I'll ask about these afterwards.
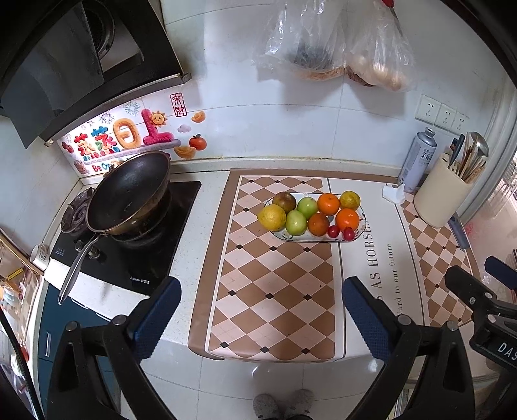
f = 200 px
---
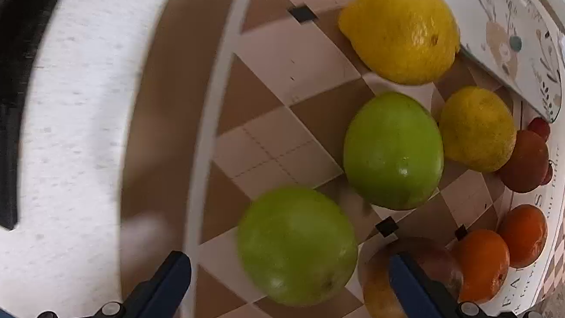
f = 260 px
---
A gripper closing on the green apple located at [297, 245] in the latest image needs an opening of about 6 centimetres.
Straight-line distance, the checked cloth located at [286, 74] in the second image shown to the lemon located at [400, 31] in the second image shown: 8 centimetres.
